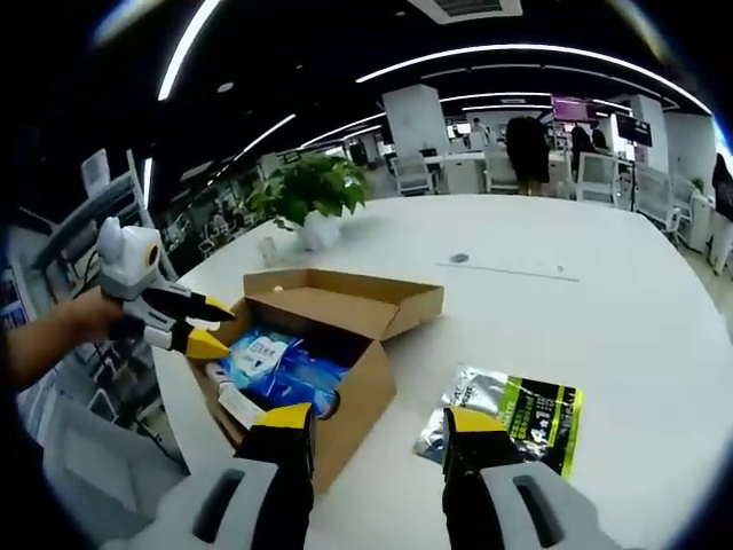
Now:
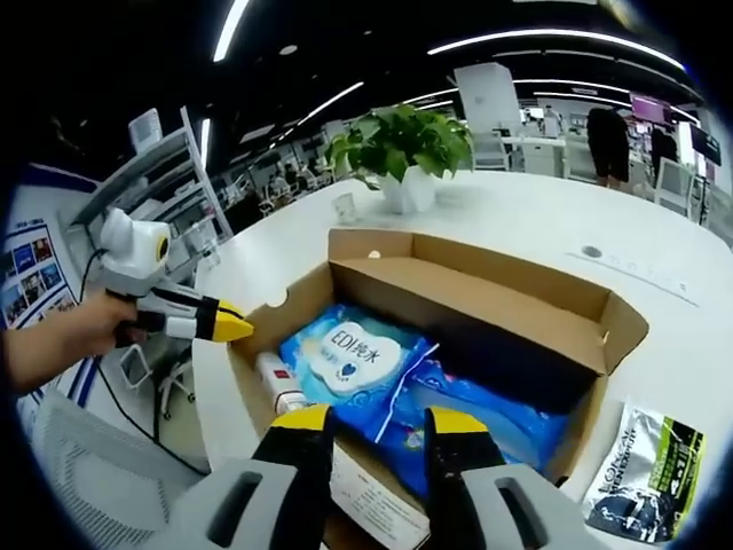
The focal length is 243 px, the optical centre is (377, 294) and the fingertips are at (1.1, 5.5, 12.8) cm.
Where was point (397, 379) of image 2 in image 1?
[277, 362]
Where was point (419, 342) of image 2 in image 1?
[293, 340]
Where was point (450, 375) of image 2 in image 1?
[314, 358]
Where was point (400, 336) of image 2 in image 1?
[288, 339]
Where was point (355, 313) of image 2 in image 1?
[266, 330]
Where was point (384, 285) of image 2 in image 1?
[276, 310]
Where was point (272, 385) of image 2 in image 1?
[214, 380]
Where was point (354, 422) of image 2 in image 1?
[257, 389]
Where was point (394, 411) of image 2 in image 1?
[276, 379]
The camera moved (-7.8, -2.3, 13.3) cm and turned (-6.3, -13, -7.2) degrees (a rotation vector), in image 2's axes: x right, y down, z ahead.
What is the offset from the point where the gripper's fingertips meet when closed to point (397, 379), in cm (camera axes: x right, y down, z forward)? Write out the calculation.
In image 1: (277, 362)
Lens distortion: too large to triangulate
Estimated depth ≈ 17.0 cm
Right of the camera ≈ 1.5 cm
Down from the camera ≈ 6.3 cm
From the fingertips = (right, down, depth) − fingertips = (1.5, 6.3, 17.0) − (1.1, 5.5, 12.8) = (0.4, 0.8, 4.2) cm
Between the fingers? no
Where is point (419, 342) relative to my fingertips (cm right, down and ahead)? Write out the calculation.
In image 1: (293, 340)
Lens distortion: too large to triangulate
Estimated depth ≈ 19.1 cm
Right of the camera ≈ 3.4 cm
Down from the camera ≈ 3.9 cm
From the fingertips = (right, down, depth) − fingertips = (3.4, 3.9, 19.1) − (1.1, 5.5, 12.8) = (2.3, -1.6, 6.3) cm
Between the fingers? no
